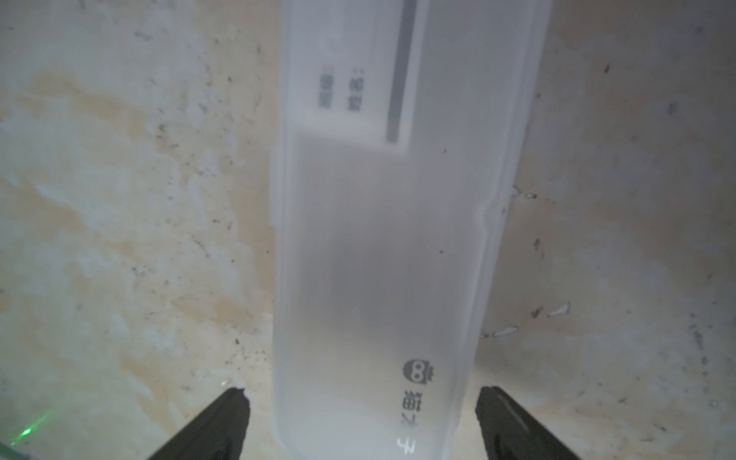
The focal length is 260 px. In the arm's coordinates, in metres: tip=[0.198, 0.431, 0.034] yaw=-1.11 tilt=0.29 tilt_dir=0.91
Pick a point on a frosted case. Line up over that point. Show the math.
Frosted case: at (381, 187)
Spot straight below the gripper: (370, 358)
Offset right in the image ≈ 0.003 m
Offset up in the image ≈ 0.068 m
Image right, in the arm's axes = (cos(yaw), sin(yaw)) = (cos(-1.11), sin(-1.11)) = (0.445, -0.896)
Image up, in the arm's axes = (-sin(yaw), cos(yaw)) = (0.896, 0.445)
Move = offset right × image right + offset up × image up = 0.003 × (0.445, -0.896) + 0.068 × (0.896, 0.445) = (0.062, 0.028) m
New position = tip + move = (0.198, 0.431) + (0.062, 0.028) = (0.260, 0.459) m
Length of the move = √(0.062² + 0.028²) = 0.068 m
Lined up to begin with (within 0.02 m)? 0.068 ≥ 0.02, so no
